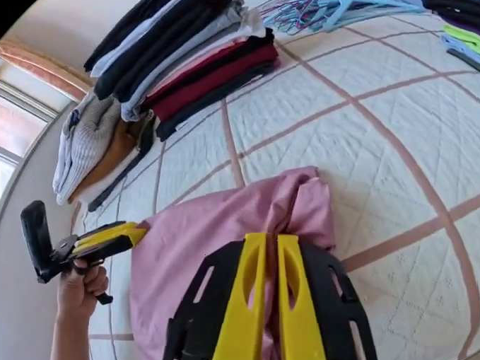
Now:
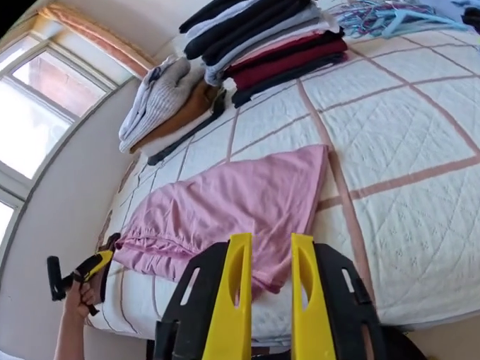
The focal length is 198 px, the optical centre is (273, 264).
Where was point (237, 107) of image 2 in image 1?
[162, 141]
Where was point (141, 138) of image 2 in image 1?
[75, 188]
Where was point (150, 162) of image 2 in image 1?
[90, 209]
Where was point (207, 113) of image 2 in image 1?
[134, 151]
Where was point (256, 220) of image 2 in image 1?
hidden
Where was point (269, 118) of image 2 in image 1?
[190, 163]
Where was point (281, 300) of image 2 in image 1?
out of view
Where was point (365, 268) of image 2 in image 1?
out of view
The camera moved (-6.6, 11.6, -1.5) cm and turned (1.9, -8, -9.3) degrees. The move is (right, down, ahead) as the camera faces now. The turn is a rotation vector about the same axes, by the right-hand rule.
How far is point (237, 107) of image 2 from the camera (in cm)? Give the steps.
Same point in image 1: (162, 141)
Lens distortion: too large to triangulate
Depth by eye ≈ 46.7 cm
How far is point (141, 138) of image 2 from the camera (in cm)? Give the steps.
Same point in image 1: (75, 188)
Lens distortion: too large to triangulate
Depth by eye ≈ 51.1 cm
